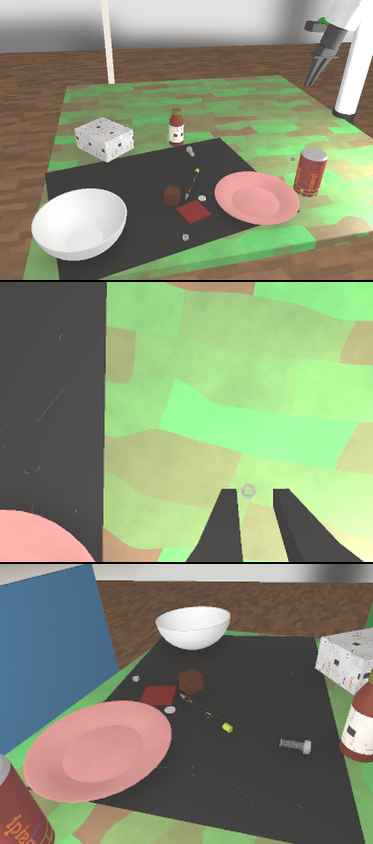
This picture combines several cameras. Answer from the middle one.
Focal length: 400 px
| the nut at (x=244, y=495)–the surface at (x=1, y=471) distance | 249 mm |
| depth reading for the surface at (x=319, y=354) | 377 mm |
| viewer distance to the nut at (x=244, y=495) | 370 mm |
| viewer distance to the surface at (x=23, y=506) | 417 mm |
